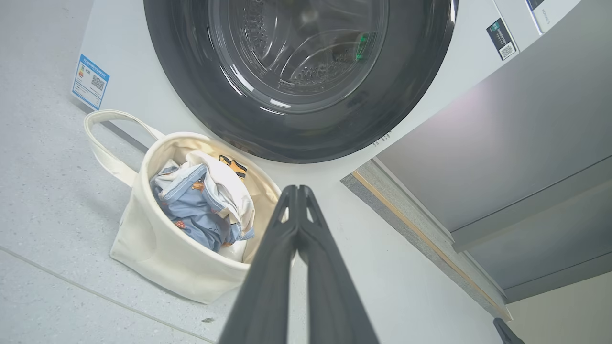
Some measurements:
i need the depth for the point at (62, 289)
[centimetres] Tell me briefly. The distance from the camera to the point at (62, 289) is 36.8 centimetres.
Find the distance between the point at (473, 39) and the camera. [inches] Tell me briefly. The point at (473, 39) lies at roughly 14.6 inches from the camera.
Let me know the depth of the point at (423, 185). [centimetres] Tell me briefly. Looking through the camera, the point at (423, 185) is about 160.6 centimetres away.
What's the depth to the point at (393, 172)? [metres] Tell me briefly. From the lens, the point at (393, 172) is about 1.595 metres away.
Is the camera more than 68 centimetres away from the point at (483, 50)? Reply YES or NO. NO
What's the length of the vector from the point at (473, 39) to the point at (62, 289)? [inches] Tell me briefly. A string stretched from the point at (473, 39) to the point at (62, 289) would measure 31.4 inches.
